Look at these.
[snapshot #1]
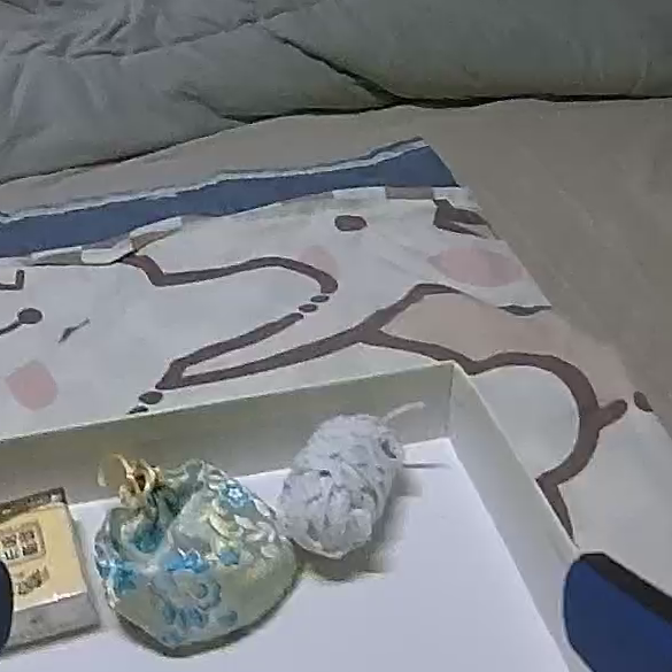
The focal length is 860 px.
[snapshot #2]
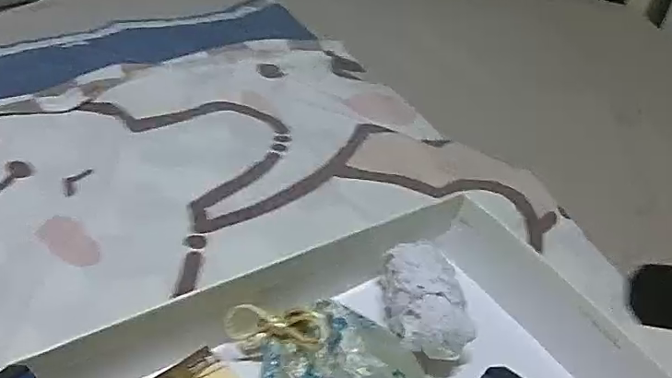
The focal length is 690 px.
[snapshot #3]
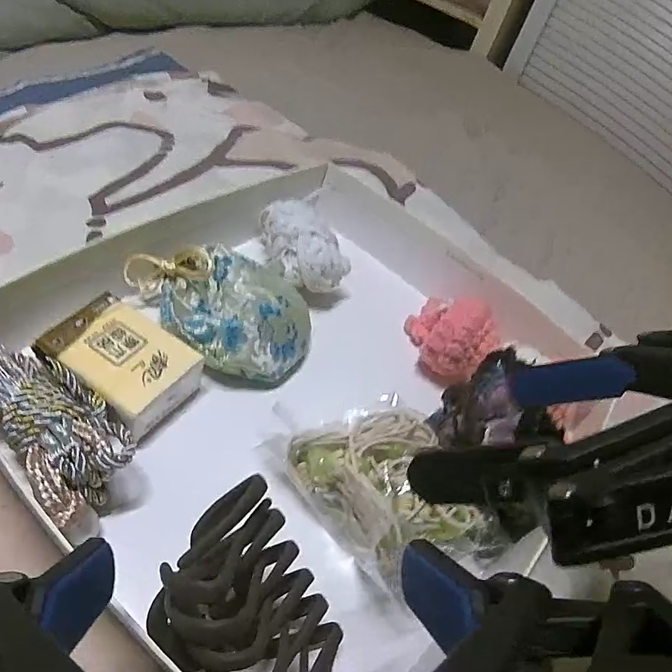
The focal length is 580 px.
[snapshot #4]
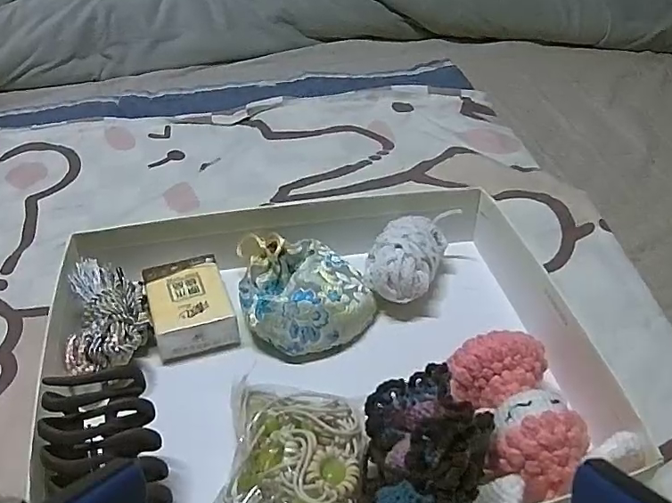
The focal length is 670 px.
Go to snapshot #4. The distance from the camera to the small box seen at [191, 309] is 0.42 metres.
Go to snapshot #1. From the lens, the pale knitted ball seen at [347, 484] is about 0.38 metres away.
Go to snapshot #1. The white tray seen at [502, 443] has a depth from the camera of 0.40 metres.
